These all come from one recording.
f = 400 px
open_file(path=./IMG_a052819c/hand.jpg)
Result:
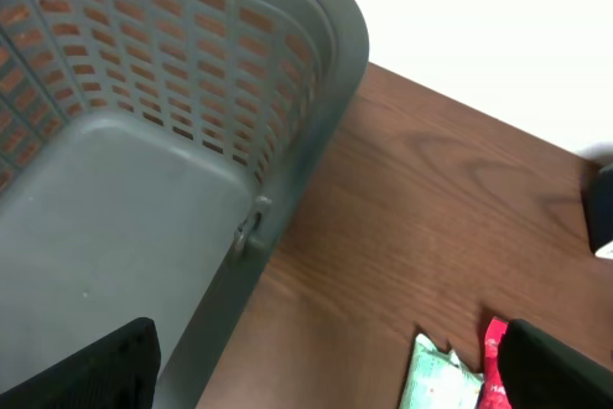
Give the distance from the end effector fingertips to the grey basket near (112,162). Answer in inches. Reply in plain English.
17.3 inches, roughly.
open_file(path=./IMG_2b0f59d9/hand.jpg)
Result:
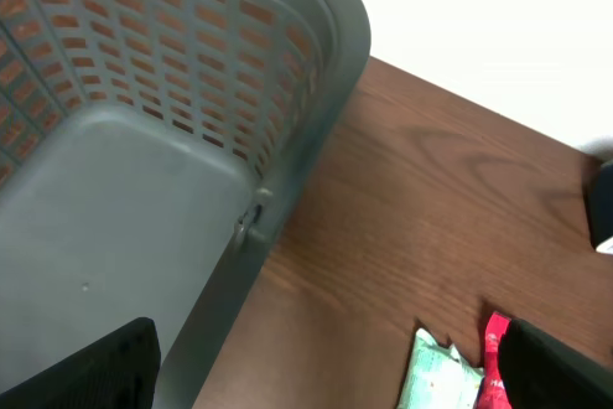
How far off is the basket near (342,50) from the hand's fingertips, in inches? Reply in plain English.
The basket near (342,50) is 6.7 inches away.
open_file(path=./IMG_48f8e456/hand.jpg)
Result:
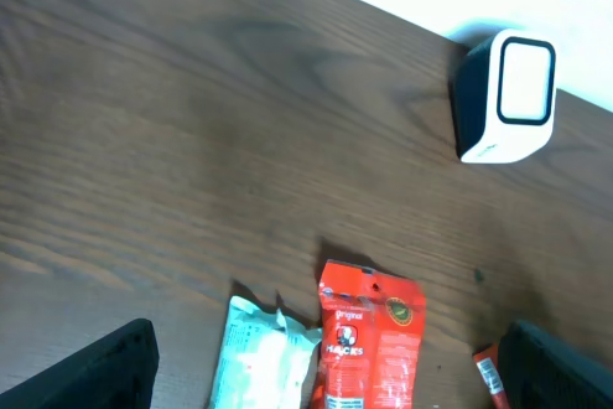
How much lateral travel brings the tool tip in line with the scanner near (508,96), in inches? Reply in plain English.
7.2 inches to the right.
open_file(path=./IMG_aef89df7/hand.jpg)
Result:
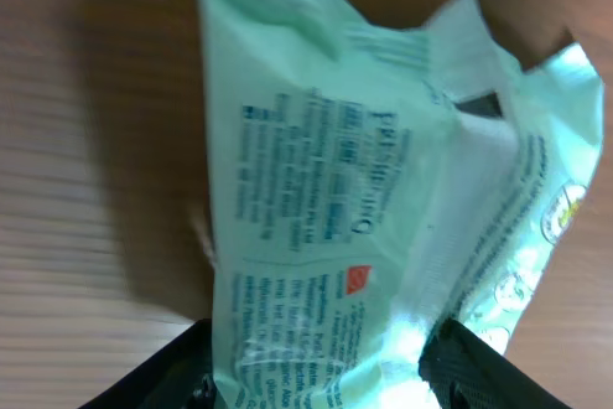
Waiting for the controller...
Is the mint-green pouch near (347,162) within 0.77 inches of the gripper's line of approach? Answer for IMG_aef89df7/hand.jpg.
no
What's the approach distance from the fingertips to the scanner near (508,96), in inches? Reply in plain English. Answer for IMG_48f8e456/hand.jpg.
That'd be 13.1 inches.
